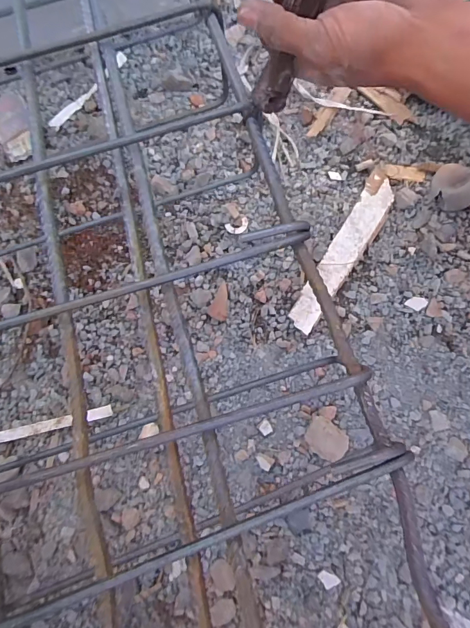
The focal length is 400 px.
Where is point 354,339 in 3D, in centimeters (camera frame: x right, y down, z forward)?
(14.8, 3.1, 48.9)

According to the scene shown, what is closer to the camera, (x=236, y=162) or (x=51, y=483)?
(x=51, y=483)

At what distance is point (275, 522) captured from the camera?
17.86 inches

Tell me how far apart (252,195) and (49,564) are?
495mm

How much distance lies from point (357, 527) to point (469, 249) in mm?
364

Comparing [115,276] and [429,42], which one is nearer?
[429,42]

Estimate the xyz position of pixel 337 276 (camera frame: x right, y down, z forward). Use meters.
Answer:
(0.132, -0.049, 0.501)

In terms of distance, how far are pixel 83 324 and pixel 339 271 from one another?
332 mm

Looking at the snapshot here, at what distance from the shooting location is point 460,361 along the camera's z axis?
47.3 cm

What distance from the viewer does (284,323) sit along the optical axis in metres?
0.50

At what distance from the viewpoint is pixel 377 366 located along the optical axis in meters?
0.48

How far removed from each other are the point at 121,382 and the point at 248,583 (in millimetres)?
294

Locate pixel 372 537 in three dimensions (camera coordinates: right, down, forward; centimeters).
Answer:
(14.9, 23.9, 43.5)

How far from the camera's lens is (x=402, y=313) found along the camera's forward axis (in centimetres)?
49.0

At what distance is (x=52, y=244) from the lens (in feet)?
1.78

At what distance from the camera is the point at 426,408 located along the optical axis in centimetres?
46.5

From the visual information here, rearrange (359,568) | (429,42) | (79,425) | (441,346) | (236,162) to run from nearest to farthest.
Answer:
(429,42), (79,425), (359,568), (441,346), (236,162)

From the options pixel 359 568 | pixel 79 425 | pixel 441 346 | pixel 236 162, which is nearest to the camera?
pixel 79 425

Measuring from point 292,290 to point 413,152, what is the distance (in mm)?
263

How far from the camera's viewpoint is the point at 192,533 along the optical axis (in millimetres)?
264

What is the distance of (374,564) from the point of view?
0.43 metres

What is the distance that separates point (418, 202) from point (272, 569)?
46.9 cm

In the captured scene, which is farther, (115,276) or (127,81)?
(127,81)
